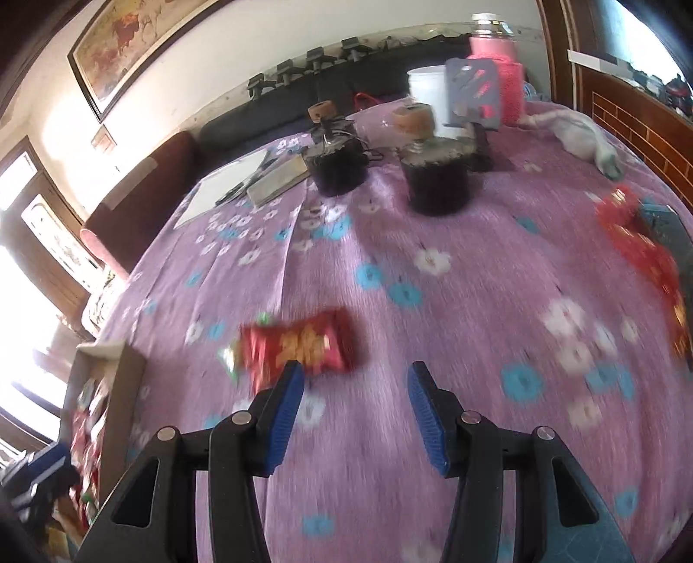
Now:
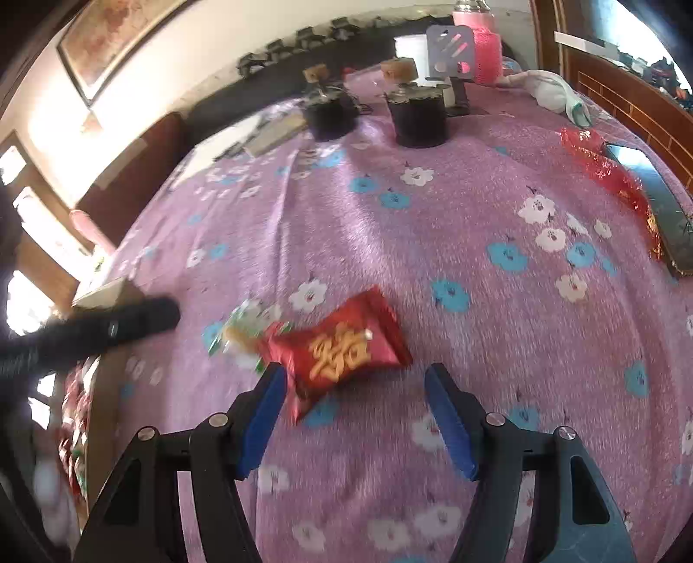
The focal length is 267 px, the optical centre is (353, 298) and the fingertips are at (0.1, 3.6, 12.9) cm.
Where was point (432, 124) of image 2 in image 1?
[450, 189]
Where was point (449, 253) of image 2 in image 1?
[460, 375]
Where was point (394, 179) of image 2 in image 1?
[405, 263]
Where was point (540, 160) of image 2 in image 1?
[569, 235]
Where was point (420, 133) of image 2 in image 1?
[437, 199]
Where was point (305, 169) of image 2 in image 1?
[308, 237]
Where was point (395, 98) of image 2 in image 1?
[409, 157]
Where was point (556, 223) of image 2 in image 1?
[581, 337]
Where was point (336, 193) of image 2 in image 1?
[340, 279]
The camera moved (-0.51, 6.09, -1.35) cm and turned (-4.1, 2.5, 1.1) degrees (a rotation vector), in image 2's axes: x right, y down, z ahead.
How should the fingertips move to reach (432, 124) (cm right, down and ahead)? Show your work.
Match in image 1: (450, 189)
Lens distortion: too large to triangulate
Estimated depth ≈ 20.9 cm
Right of the camera ≈ 7.6 cm
Down from the camera ≈ -16.7 cm
From the fingertips = (right, down, depth) - fingertips = (7.6, -16.7, 20.9) - (0.1, 3.6, 12.9) = (7.5, -20.3, 8.0) cm
Between the fingers? no
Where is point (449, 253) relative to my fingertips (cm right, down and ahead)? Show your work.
Match in image 1: (460, 375)
Lens distortion: too large to triangulate
Estimated depth ≈ 15.7 cm
Right of the camera ≈ 6.0 cm
Down from the camera ≈ -2.8 cm
From the fingertips = (right, down, depth) - fingertips = (6.0, -2.8, 15.7) - (0.1, 3.6, 12.9) = (5.9, -6.4, 2.8) cm
Between the fingers? no
